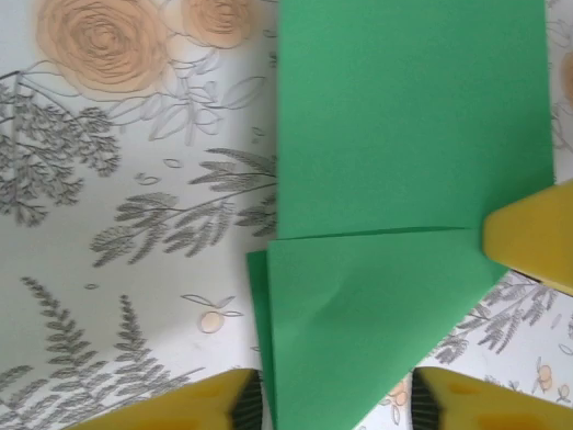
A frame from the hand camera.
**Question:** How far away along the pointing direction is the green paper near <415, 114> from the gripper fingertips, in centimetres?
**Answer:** 8.1 cm

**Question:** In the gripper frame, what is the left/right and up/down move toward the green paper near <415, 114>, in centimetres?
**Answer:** Right by 2.8 cm, up by 4.3 cm

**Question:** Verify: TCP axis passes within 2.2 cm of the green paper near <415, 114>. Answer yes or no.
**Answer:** No

